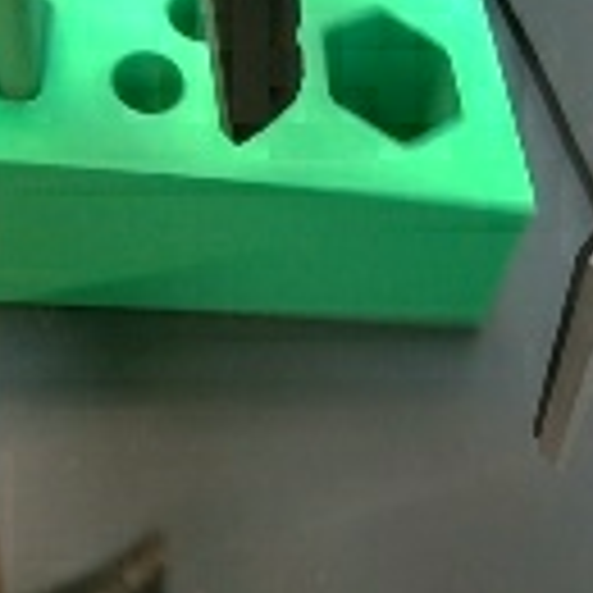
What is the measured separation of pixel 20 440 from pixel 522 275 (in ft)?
0.629

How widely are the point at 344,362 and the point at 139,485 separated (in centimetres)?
7.7

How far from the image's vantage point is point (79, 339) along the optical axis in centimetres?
24.0

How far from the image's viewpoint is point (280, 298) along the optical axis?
0.252 metres

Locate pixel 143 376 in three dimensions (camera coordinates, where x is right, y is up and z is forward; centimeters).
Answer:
(-4.9, -2.0, 23.7)

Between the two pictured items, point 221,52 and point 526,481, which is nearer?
point 221,52

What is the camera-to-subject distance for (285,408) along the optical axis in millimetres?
240

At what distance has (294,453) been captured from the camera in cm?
23.2

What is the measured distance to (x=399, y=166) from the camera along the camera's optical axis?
230 mm

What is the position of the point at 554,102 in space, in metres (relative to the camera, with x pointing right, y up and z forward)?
(0.124, 0.070, 0.339)

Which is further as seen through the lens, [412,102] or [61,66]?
[412,102]

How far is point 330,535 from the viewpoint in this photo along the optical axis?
221 mm

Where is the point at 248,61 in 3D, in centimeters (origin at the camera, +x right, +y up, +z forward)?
(-1.0, 3.8, 16.1)

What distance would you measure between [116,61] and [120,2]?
0.022m

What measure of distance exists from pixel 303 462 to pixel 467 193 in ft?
0.278

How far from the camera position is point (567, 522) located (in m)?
0.236

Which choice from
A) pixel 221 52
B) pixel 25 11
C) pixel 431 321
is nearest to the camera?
pixel 221 52

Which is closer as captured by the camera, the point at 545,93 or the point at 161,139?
the point at 161,139

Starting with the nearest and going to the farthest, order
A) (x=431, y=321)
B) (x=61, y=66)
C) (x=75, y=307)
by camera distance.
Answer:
(x=61, y=66) < (x=75, y=307) < (x=431, y=321)

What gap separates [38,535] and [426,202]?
13.9 centimetres

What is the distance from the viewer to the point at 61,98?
0.219 m

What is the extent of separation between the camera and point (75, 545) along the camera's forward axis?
0.208m

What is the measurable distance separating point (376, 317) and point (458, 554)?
0.072m
